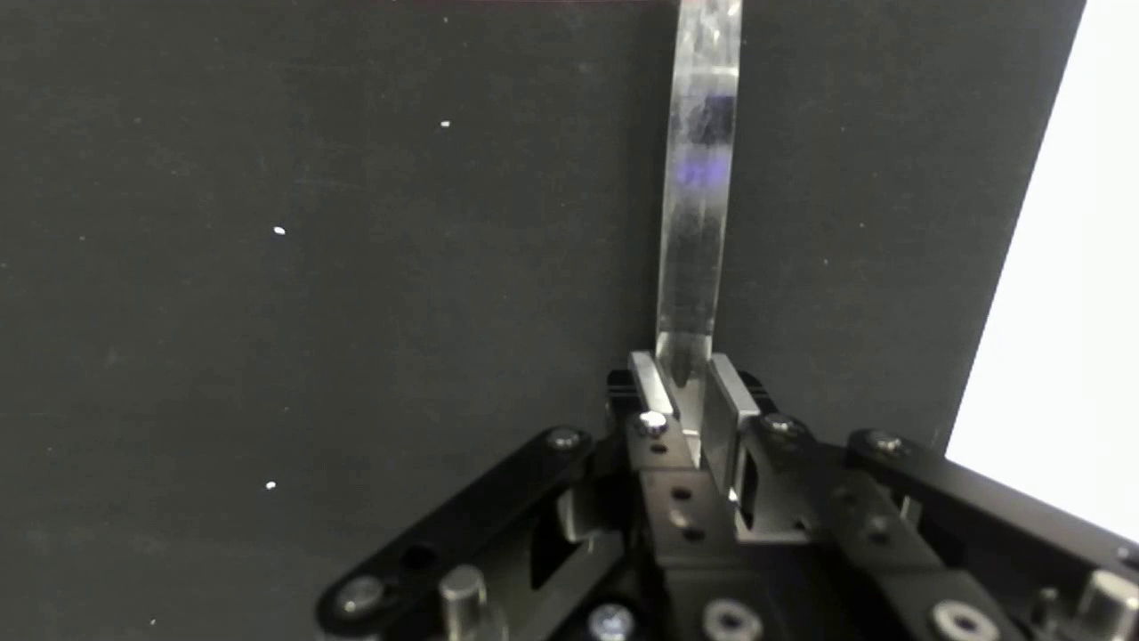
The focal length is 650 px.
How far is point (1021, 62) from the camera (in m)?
0.163
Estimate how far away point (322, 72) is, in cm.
17.1
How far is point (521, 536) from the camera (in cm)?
9.8
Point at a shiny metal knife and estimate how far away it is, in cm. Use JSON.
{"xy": [696, 231], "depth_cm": 15.4}
